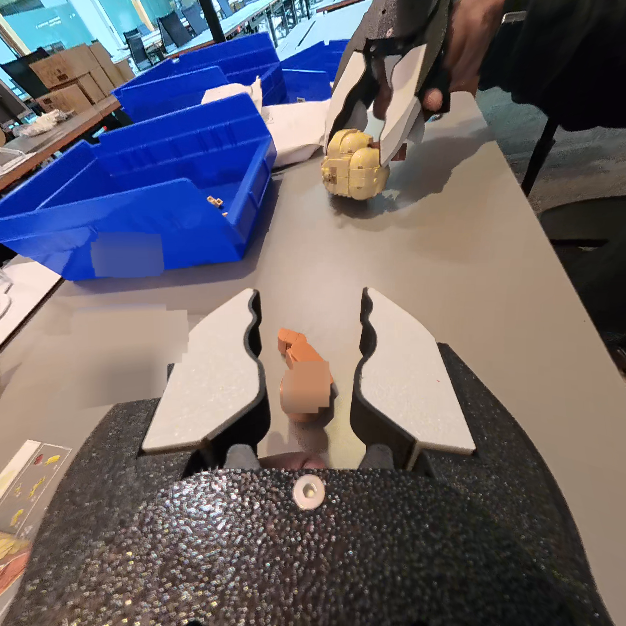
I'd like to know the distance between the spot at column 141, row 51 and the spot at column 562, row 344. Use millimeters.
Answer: 6583 millimeters
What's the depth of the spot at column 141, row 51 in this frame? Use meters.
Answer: 4.244 meters
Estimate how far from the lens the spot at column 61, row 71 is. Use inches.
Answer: 70.4 inches
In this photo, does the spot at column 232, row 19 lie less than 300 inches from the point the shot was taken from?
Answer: yes
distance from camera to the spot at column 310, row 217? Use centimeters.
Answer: 32.0 centimeters
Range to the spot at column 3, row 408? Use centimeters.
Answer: 25.4 centimeters
